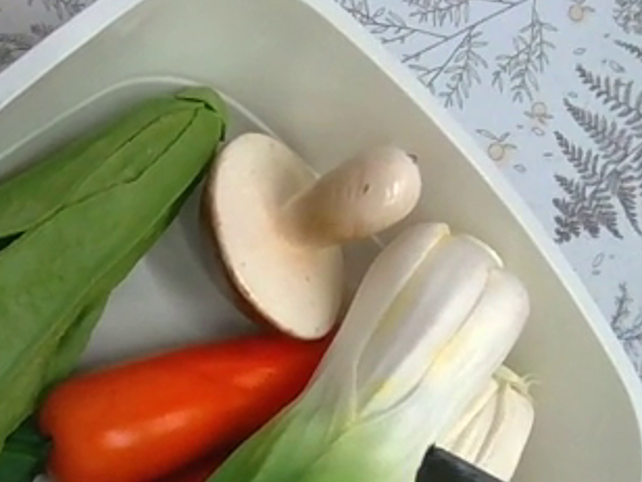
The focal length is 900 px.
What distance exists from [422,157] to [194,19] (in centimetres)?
9.5

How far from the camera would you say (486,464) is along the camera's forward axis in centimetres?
35.6

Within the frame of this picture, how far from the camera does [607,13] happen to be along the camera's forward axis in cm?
49.3

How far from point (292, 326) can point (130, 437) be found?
73 mm

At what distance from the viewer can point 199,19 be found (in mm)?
322

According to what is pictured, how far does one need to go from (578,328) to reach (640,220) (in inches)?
5.76

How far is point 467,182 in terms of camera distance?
342 mm

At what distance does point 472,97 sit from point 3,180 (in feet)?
0.76

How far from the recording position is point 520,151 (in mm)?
453

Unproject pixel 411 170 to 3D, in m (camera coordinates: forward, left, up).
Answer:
(0.325, -0.029, 0.024)

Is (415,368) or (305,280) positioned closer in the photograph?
(415,368)

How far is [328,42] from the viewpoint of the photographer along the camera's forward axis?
1.075ft

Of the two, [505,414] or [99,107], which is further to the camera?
[505,414]

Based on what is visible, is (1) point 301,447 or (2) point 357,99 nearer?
(1) point 301,447

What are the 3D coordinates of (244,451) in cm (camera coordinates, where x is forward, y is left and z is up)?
(30.2, 2.6, -7.2)

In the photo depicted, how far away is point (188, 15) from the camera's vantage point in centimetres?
31.8

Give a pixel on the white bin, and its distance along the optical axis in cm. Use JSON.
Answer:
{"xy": [603, 410], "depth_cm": 36.1}

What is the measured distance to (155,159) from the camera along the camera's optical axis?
0.32m
